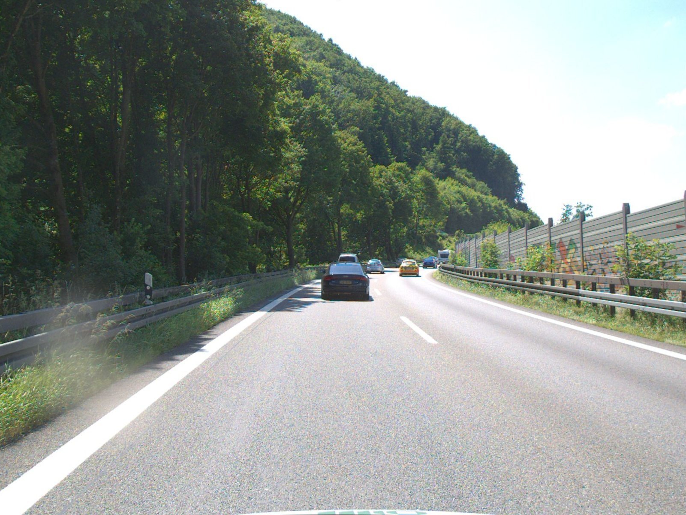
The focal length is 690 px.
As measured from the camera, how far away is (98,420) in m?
6.59

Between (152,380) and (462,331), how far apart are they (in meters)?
8.44

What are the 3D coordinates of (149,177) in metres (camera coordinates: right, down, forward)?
(-8.21, -3.25, 29.30)

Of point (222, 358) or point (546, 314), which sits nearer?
point (222, 358)

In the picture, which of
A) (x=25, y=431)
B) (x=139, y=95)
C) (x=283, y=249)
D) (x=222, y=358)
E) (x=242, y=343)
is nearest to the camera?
(x=25, y=431)

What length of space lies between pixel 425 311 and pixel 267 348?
996 cm

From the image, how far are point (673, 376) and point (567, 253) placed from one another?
19.4m

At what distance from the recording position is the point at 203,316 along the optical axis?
591 inches

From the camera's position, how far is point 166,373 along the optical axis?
926cm

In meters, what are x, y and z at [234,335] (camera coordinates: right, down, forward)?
(-2.14, 1.47, 13.64)

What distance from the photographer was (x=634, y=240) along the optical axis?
60.0 feet

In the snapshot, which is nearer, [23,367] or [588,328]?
[23,367]

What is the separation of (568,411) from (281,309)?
1430 centimetres

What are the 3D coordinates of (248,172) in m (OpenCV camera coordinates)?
(-6.88, -5.87, 50.14)

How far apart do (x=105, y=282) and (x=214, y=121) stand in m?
19.4

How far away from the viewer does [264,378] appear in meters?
8.82

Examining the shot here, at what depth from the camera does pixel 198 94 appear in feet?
84.8

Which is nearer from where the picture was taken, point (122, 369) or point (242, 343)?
point (122, 369)

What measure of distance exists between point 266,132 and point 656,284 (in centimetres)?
2863

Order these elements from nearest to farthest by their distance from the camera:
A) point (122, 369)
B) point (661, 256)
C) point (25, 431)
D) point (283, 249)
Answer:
point (25, 431)
point (122, 369)
point (661, 256)
point (283, 249)

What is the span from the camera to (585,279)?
21980 millimetres

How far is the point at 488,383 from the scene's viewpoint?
8.66 meters

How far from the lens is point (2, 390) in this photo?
5772 millimetres
